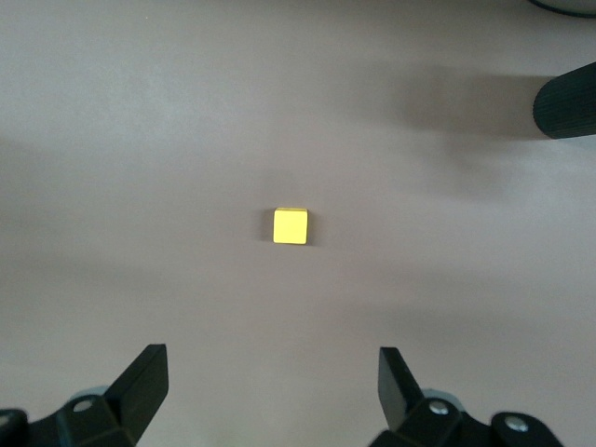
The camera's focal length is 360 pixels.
If I'm looking through this camera, how far away is the block at [290, 226] (cm)? A rough figure will do.

54

How broad is the block at [290, 226] (cm)? A rough figure will do.

5

